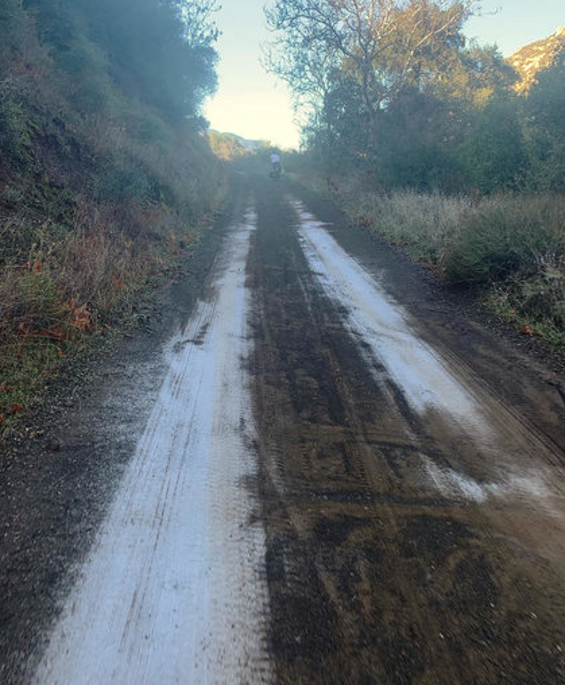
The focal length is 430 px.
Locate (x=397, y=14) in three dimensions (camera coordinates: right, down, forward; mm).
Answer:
(4291, -12304, 15786)

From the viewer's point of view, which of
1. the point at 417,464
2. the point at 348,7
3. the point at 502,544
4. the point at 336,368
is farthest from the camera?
the point at 348,7

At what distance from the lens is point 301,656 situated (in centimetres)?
183

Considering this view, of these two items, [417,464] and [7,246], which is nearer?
[417,464]

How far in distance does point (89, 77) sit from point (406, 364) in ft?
46.1

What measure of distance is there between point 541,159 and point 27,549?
1064 centimetres

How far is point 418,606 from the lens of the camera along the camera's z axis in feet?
6.62

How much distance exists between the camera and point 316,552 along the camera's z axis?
229 cm

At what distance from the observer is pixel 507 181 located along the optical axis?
9.48m

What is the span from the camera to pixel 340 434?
10.6 feet

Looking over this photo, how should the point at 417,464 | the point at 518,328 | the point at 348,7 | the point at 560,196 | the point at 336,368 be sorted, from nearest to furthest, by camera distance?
the point at 417,464 < the point at 336,368 < the point at 518,328 < the point at 560,196 < the point at 348,7

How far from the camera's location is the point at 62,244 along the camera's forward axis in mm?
5792

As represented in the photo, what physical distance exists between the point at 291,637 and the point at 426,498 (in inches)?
44.8

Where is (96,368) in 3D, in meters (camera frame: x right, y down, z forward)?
(-1.80, 0.25, 4.20)

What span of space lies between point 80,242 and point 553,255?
6.30 m

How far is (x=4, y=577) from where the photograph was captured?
7.03ft

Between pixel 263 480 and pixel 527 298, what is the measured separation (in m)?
4.12

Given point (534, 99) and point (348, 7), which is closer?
point (534, 99)

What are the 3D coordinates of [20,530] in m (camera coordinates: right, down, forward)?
(-1.43, 1.03, 2.41)

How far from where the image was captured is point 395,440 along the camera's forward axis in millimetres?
3156

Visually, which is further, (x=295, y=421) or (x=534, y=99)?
(x=534, y=99)

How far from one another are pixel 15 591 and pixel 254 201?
1722 cm

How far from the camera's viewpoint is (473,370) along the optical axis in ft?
13.6
